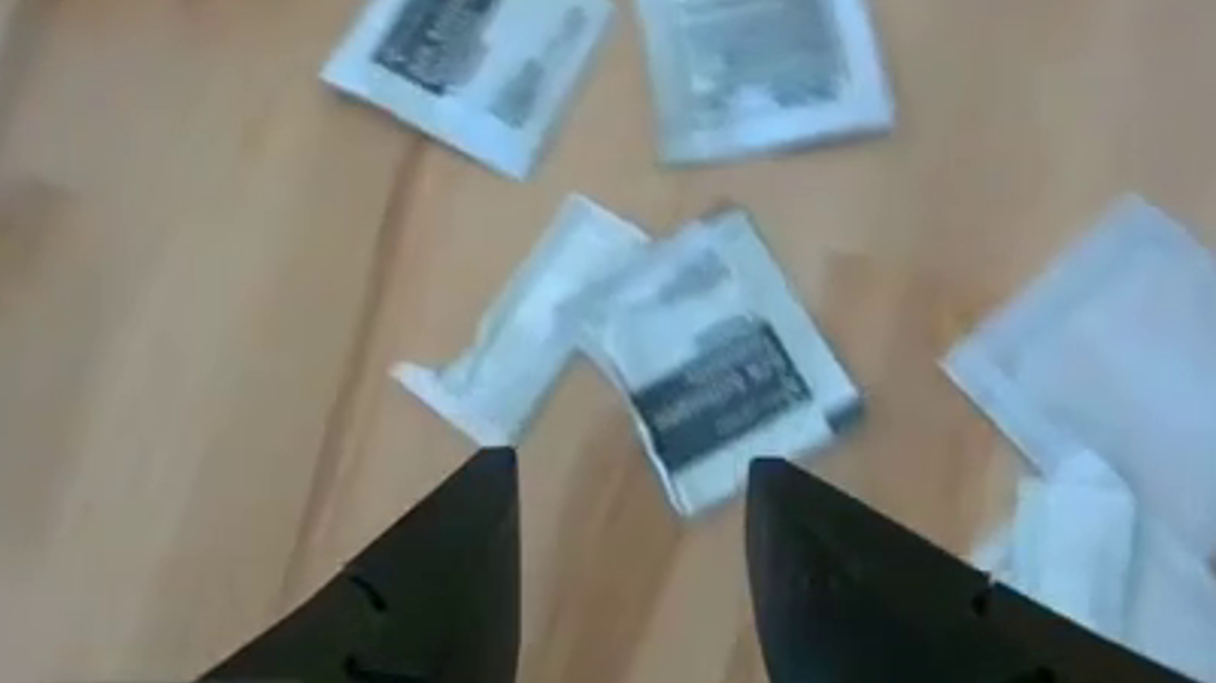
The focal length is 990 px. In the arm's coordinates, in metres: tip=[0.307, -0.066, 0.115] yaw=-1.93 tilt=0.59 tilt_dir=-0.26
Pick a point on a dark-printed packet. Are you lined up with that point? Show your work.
Dark-printed packet: at (723, 387)
Going straight down, the gripper lands at: (631, 528)
Gap right in the image: about 0.020 m
Gap up in the image: about 0.031 m
Image right, in the arm's axes = (cos(yaw), sin(yaw)) = (cos(-1.93), sin(-1.93)) = (-0.352, -0.936)
Image up, in the arm's axes = (-sin(yaw), cos(yaw)) = (0.936, -0.352)
Move = gap right * image right + gap up * image up = 0.020 * (-0.352, -0.936) + 0.031 * (0.936, -0.352) = (0.022, -0.030) m
New position = tip + move = (0.307, -0.066) + (0.022, -0.030) = (0.329, -0.096) m
Length of the move = sqrt(0.022^2 + (-0.030)^2) = 0.037 m
Lined up (within 0.02 m)? 0.037 >= 0.02, so no
